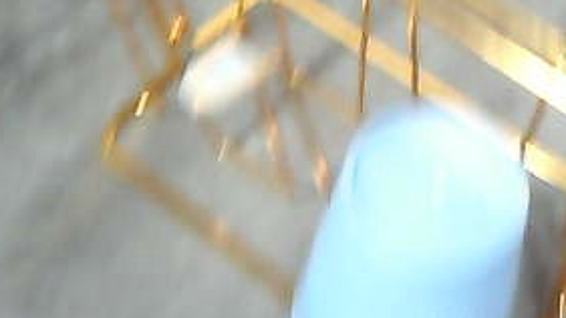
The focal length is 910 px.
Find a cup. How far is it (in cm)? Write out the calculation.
Pixel: (405, 290)
Edge pixels: (315, 240), (512, 306)
Size in the image = sqrt((512 - 315)^2 + (306 - 240)^2) = 208 px
True size: about 6.4 cm
Depth = focal length * true size / size in the image = 910 * 6.4 / 208 = 28.0 cm
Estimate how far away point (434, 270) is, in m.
0.253
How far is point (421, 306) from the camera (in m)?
0.263
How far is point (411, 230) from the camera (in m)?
0.258
